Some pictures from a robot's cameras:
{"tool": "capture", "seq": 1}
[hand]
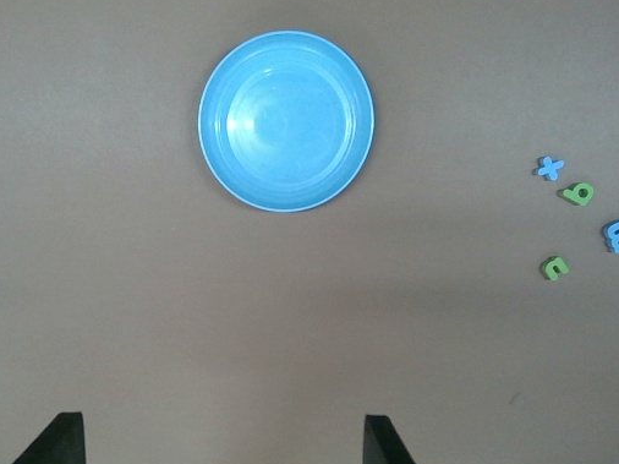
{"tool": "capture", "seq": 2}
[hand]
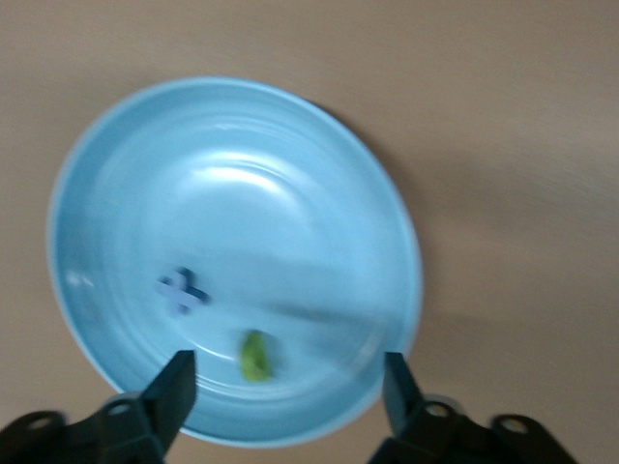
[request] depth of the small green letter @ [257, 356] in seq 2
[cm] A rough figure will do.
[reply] approx. 21 cm
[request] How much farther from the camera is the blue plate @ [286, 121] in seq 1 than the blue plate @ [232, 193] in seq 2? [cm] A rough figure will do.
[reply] 35 cm
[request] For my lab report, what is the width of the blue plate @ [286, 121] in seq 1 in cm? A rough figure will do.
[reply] approx. 20 cm
